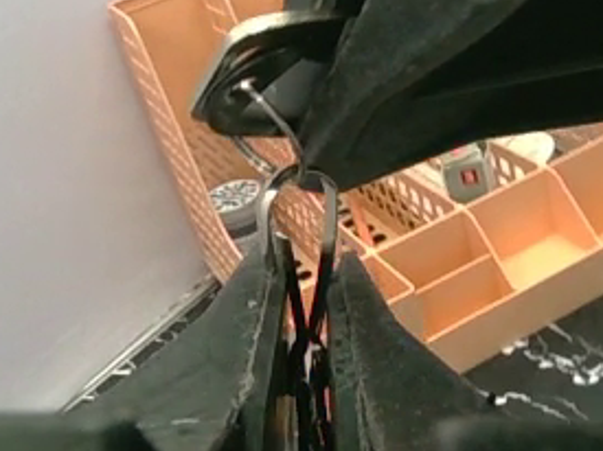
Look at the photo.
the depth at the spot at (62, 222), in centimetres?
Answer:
74.2 cm
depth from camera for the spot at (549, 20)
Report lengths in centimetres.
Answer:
9.6 cm
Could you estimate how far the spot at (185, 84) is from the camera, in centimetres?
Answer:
79.0 cm
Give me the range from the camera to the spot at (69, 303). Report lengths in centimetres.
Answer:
75.7 cm
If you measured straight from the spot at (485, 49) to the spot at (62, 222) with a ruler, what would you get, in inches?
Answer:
26.8 in
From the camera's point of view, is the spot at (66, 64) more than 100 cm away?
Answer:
nope
